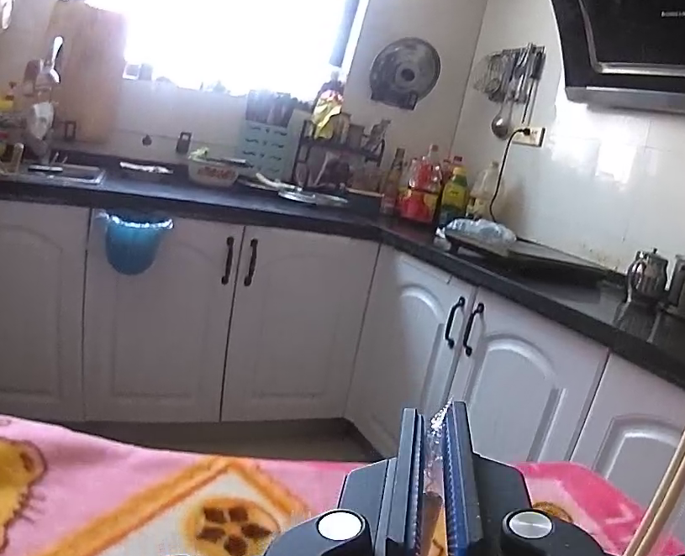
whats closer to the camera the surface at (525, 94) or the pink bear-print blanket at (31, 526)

pink bear-print blanket at (31, 526)

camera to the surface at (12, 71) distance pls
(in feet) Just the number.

4.5

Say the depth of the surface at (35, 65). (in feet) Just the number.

3.9

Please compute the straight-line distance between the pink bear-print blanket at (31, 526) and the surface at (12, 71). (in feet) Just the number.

5.2

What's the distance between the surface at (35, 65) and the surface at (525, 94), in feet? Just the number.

5.5

